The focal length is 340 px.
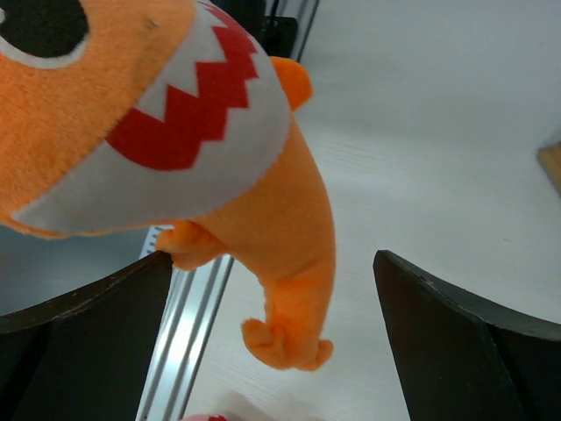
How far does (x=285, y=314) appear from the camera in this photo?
172mm

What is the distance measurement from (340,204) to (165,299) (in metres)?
0.280

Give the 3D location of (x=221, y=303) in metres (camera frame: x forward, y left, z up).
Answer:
(0.414, 0.071, -0.109)

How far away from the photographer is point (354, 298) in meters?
0.368

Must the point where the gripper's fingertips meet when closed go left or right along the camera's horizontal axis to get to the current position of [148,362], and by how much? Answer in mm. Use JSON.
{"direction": "left", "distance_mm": 45}

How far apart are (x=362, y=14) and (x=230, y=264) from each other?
357 mm

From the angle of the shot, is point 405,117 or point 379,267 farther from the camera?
point 405,117

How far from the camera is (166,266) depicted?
14.2 centimetres

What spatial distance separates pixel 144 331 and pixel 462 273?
12.60 inches

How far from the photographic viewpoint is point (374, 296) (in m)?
0.362

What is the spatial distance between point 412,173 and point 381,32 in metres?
0.187

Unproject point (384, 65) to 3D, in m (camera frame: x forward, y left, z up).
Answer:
(0.411, -0.125, 0.178)

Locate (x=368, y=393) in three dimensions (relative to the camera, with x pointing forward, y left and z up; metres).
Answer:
(0.345, -0.089, -0.182)

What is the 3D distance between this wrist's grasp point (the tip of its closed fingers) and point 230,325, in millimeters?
285

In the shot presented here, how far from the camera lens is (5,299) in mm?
526

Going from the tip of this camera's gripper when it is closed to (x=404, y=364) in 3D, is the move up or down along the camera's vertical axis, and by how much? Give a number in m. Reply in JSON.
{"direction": "down", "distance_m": 0.032}

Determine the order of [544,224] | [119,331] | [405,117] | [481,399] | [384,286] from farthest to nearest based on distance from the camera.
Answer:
[405,117] → [544,224] → [384,286] → [119,331] → [481,399]

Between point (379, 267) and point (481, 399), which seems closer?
point (481, 399)

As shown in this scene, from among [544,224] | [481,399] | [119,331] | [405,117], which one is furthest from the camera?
[405,117]

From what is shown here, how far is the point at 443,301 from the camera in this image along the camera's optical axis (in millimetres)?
92

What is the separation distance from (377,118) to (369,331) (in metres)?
0.238

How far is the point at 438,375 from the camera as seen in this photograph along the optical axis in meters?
0.093

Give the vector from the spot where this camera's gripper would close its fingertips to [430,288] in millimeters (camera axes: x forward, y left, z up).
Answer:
(-47, -49, -2)

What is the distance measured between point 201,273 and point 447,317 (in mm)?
372

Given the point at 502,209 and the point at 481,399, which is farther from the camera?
the point at 502,209

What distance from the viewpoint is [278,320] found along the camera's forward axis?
0.175 metres

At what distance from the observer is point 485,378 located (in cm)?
7.2
